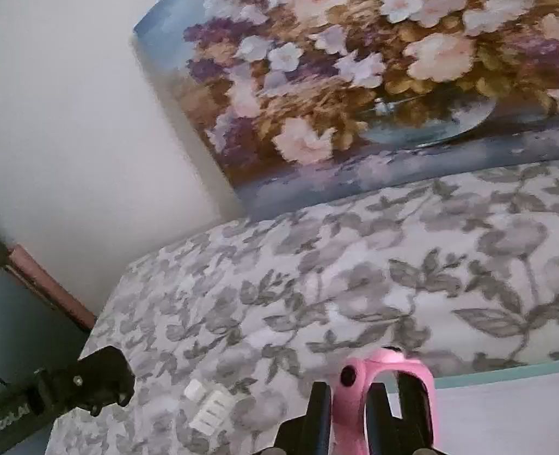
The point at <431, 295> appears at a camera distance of 26 cm.
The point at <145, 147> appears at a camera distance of 63 cm.
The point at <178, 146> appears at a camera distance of 60 cm.
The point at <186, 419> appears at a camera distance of 33 cm.
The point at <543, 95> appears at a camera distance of 26 cm.
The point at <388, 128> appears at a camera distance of 37 cm.
